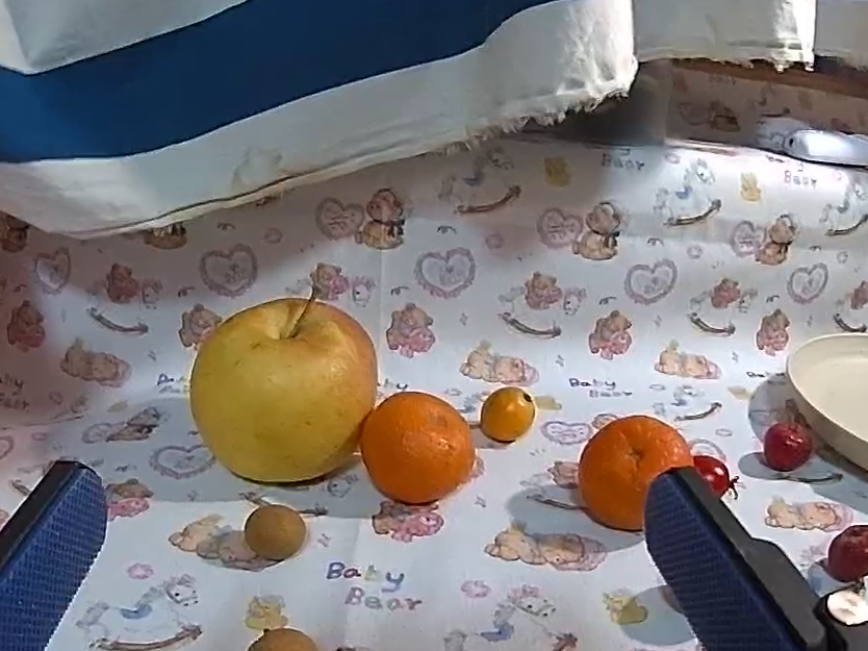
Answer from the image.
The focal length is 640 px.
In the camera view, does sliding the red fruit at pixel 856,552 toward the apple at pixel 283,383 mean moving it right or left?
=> left
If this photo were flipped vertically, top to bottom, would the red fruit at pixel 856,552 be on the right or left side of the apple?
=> right
